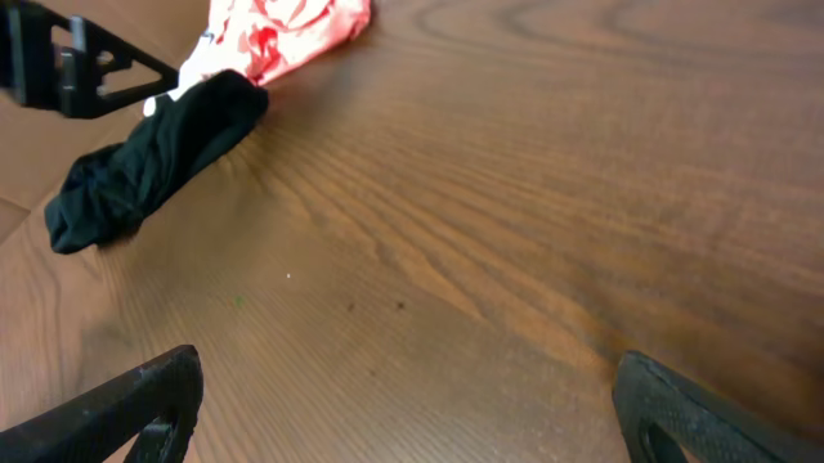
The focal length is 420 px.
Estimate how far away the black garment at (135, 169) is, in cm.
48.3
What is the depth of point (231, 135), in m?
0.484
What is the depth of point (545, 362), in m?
0.204
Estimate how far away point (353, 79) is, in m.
0.439
